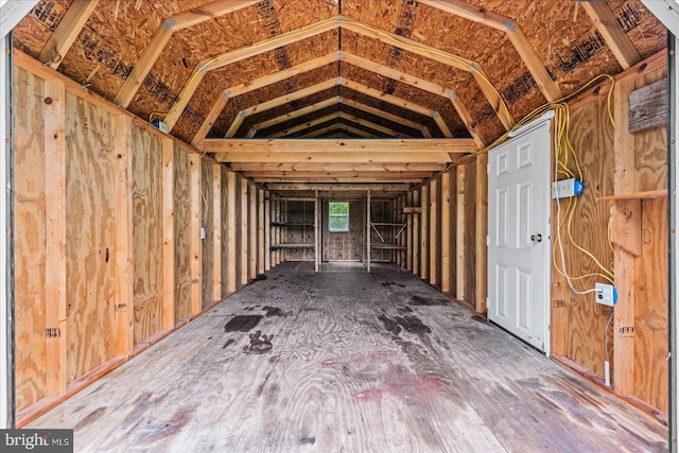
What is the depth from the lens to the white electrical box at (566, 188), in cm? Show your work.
Edge pixels: (551, 191), (584, 186)
True size across the view ≈ 25.4 cm
Size in the image = √((584 − 551)² + (191 − 186)²) = 33 px
Focal length ≈ 300 px
Depth = focal length × true size ÷ size in the image = 300 × 25.4 ÷ 33 = 230.9 cm
